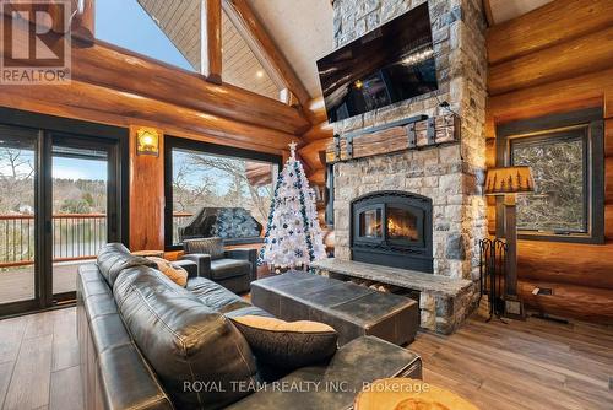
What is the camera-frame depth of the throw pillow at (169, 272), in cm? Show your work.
Edge pixels: (145, 257), (186, 285)
True size across the view ~ 44.6 cm
Size in pixels = sqrt((186 - 145)**2 + (285 - 257)**2) = 50 px
Focal length ~ 280 px
Depth = focal length * true size / size in pixels = 280 * 44.6 / 50 = 249.8 cm
